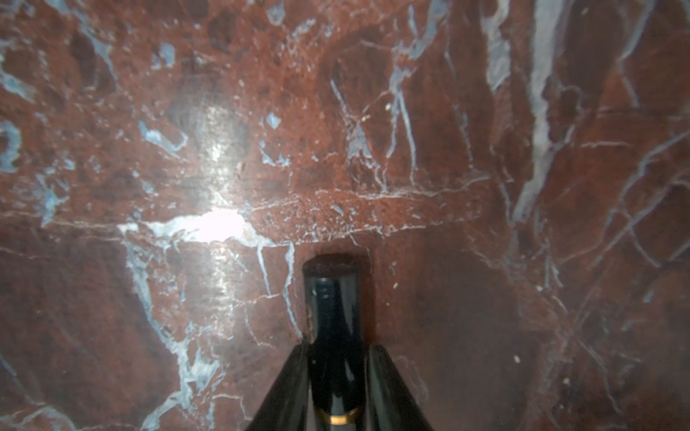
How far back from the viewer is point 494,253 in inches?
3.66

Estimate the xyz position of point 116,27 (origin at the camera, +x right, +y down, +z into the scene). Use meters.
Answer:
(-0.069, -0.056, 0.076)

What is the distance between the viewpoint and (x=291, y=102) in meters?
0.081

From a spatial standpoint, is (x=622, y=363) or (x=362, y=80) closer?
(x=362, y=80)

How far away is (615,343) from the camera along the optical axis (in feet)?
0.334

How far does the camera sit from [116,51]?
0.077 meters

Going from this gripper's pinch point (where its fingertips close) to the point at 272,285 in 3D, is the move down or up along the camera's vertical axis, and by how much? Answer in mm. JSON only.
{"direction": "up", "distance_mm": 26}

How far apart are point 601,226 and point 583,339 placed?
1.79 inches

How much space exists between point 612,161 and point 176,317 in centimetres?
17.2

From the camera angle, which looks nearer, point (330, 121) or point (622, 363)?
point (330, 121)

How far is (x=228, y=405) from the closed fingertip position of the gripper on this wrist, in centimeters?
5.3

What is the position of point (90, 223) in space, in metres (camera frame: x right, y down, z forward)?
(-0.089, 0.002, 0.087)

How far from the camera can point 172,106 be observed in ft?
0.265

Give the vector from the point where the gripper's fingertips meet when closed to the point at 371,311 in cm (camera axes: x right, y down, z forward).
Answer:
(1.3, -1.6, 0.1)

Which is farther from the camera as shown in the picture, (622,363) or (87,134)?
(622,363)

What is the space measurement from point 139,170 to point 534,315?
158 mm

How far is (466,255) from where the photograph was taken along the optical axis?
0.305ft

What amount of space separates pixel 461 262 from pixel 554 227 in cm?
3.7

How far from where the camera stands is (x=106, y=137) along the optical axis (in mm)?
82

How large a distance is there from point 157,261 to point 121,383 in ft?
0.179

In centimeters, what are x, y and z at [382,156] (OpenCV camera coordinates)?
(1.6, -2.0, 8.5)

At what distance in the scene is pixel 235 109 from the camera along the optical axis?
8.1cm

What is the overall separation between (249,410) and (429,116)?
131mm

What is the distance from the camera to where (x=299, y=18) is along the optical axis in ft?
0.252

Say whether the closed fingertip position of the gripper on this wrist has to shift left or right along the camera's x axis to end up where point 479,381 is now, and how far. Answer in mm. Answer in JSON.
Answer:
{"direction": "right", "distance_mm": 61}
